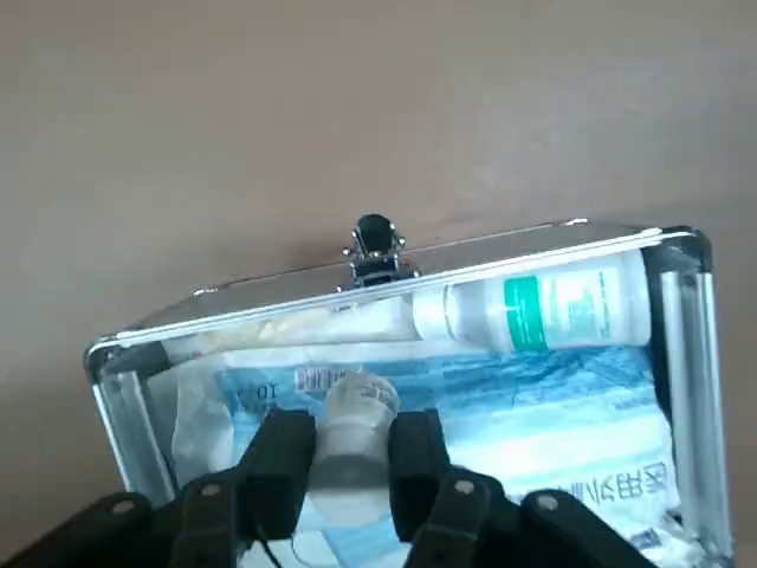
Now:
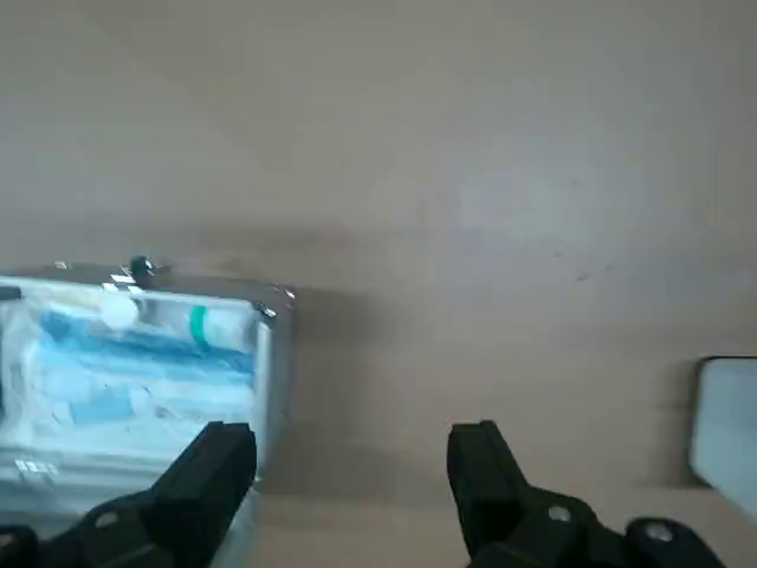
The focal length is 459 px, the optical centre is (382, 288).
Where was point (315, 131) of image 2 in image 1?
out of view
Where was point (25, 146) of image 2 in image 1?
[93, 121]
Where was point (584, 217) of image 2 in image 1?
out of view
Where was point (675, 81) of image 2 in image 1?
out of view
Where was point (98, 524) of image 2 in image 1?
on the gripper
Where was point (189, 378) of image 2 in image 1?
[528, 423]
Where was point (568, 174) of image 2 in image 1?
out of view
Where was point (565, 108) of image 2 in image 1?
out of view
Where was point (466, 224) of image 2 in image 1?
out of view
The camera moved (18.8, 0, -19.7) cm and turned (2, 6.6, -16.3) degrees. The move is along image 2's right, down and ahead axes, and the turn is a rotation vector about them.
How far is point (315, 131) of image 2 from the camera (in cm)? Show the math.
Same point in image 1: out of view, so can't triangulate
Estimated depth ~ 47.0 cm
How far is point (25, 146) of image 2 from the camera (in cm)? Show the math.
Same point in image 1: (93, 121)
Lens distortion: small
Without the rotation = (93, 121) rotated by (-2, -6.6, 16.3) degrees = (81, 41)
Disparity in y = 41 - 146 = -105 px
Pixels from centre = 41 - 288 = -247 px
Depth = (focal length * move down - pixels from centre * move ahead) / disparity = (459 * 0 - (-247) * (-19.7)) / (-105) = (0 - 4865.9) / (-105) = -4865.9 / (-105) = 46.3 cm
